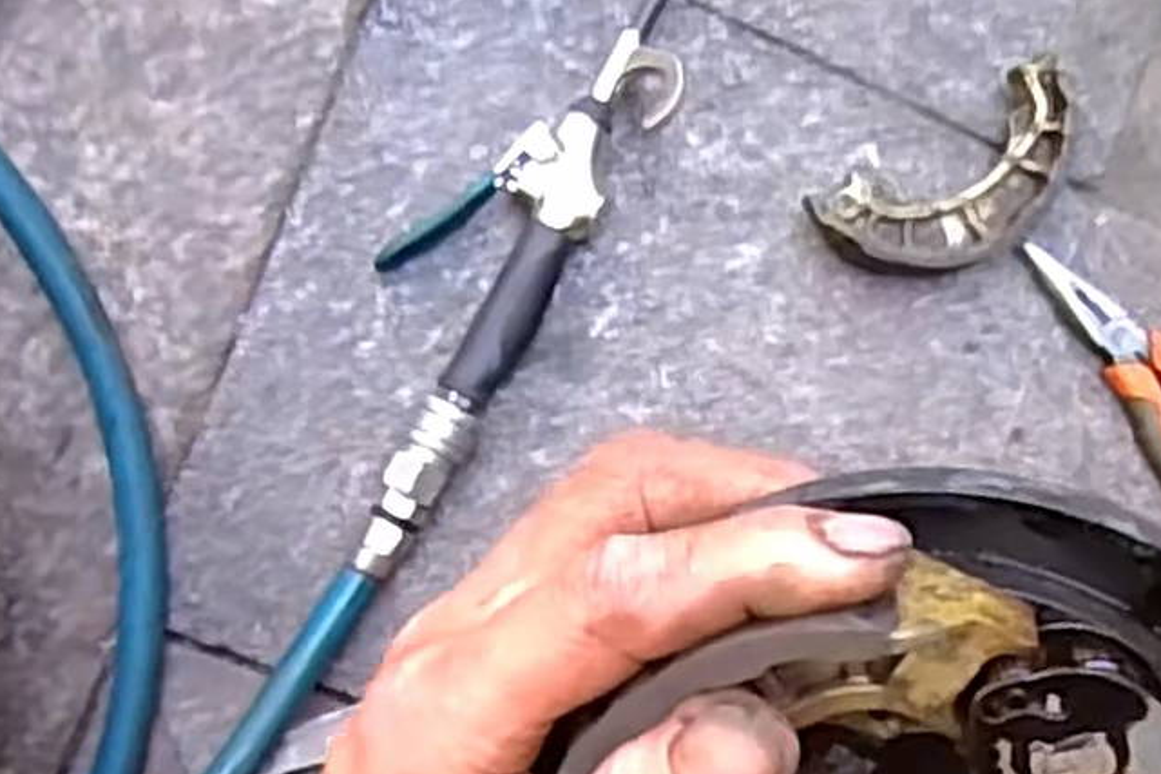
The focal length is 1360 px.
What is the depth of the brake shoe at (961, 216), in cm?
54.5
